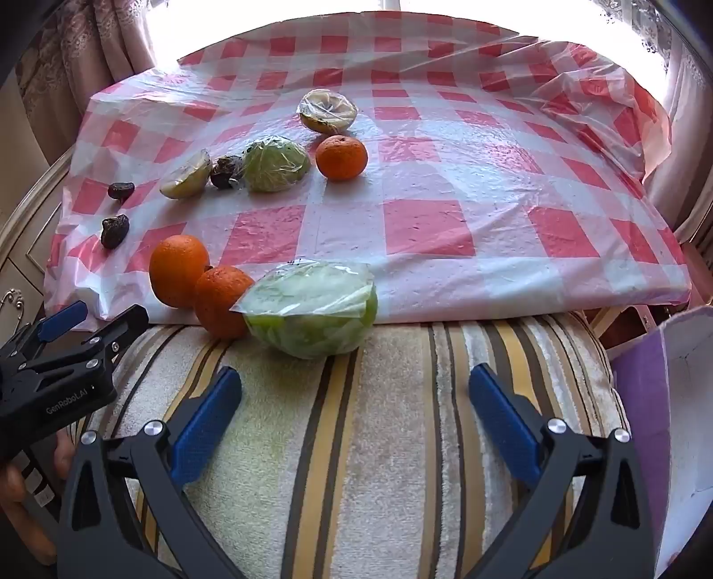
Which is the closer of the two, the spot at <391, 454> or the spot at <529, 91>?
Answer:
The spot at <391, 454>
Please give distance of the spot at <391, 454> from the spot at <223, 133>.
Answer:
~43.3 cm
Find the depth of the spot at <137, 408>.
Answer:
~9.6 cm
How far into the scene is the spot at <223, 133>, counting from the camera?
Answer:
~32.4 cm
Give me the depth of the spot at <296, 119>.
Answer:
~31.0 cm
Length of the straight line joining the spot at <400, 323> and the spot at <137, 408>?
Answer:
~14.5 cm
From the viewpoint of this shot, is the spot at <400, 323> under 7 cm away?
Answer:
No
